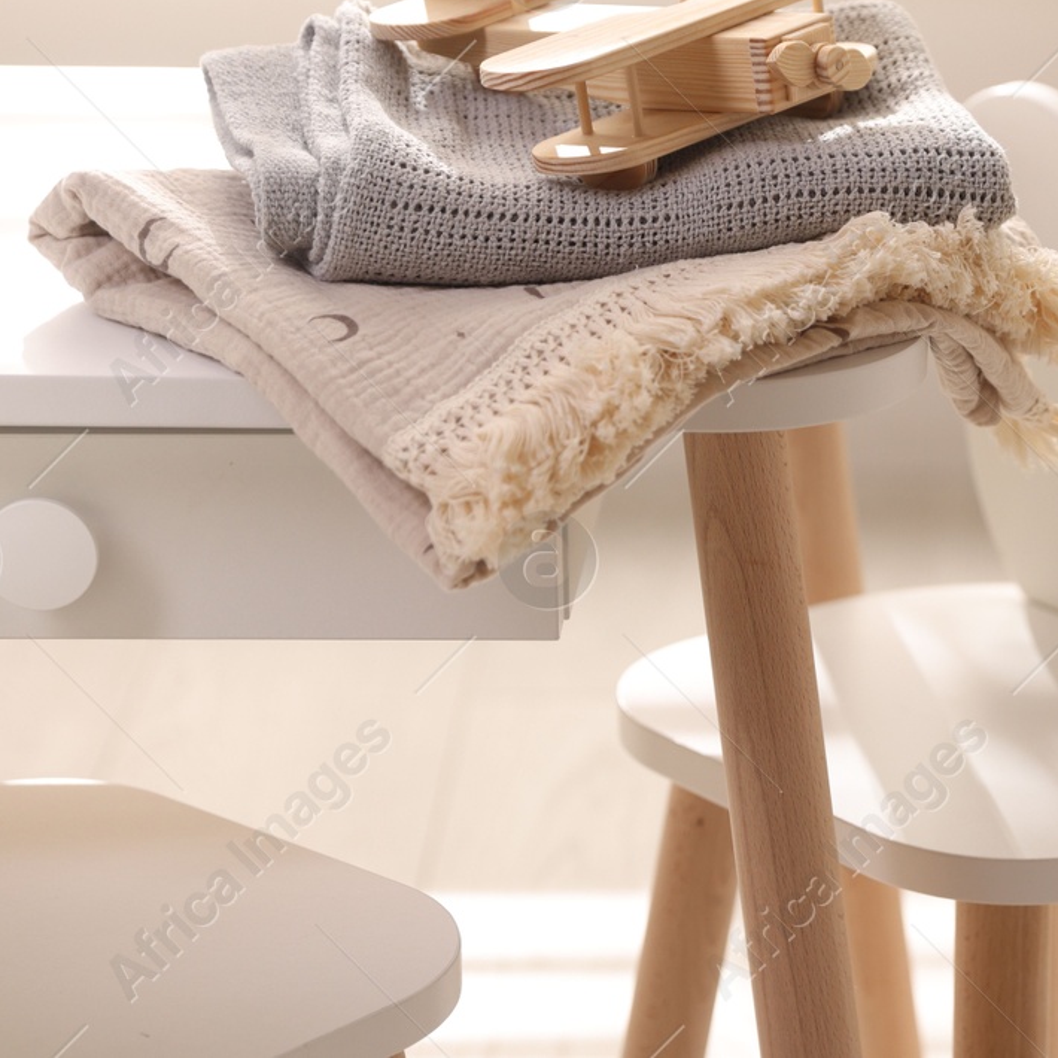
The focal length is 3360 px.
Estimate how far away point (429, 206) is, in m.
1.045
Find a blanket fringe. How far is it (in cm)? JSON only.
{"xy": [723, 337], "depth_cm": 99.0}
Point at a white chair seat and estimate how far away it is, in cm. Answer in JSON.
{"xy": [1037, 763], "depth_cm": 118.6}
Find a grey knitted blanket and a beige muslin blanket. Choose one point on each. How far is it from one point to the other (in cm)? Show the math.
Grey knitted blanket: pixel (508, 222), depth: about 104.8 cm
Beige muslin blanket: pixel (564, 350), depth: about 98.9 cm
Gap in the image plane: about 4.4 cm
Depth gap = 104.8 - 98.9 = 5.9 cm
Distance = sqrt(gap in the image plane^2 + depth gap^2) = sqrt(4.4^2 + 5.9^2) = 7.4 cm
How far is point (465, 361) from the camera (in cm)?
100.1
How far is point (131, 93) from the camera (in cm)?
131.0
